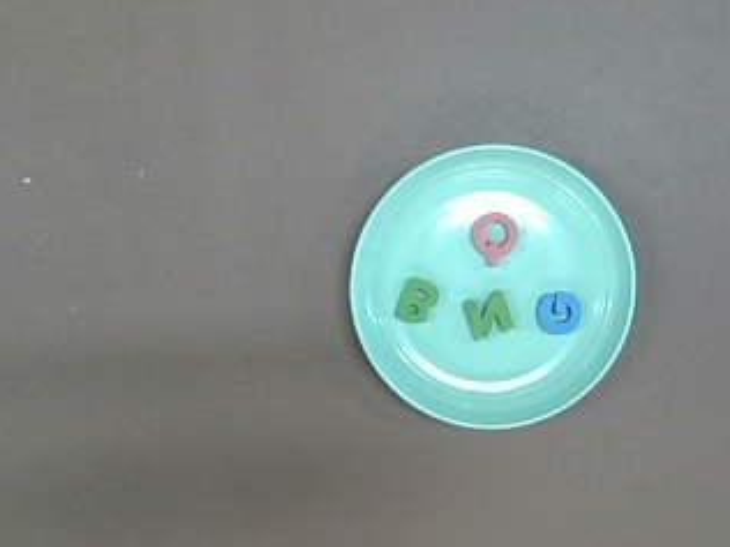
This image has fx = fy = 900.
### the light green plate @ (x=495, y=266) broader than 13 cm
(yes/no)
Yes.

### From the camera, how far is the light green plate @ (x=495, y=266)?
63.5 cm.

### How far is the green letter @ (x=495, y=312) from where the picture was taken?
63.8 cm.

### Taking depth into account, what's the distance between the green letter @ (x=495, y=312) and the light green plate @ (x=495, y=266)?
3.3 cm.

